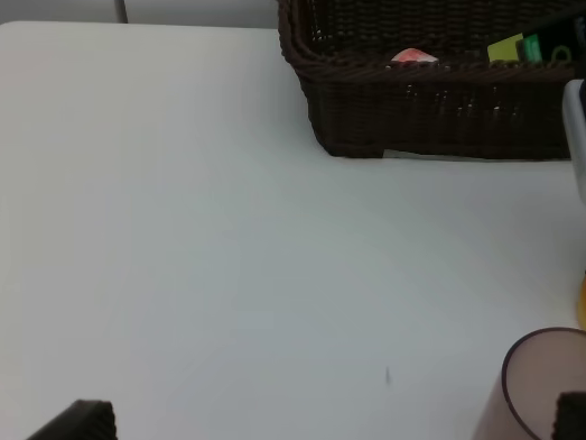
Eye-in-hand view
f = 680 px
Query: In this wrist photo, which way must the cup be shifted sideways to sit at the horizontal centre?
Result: Left
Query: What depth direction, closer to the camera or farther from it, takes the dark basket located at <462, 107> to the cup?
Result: Closer
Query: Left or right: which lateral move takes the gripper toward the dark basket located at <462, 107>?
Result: Right
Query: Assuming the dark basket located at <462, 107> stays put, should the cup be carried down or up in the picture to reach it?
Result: Up
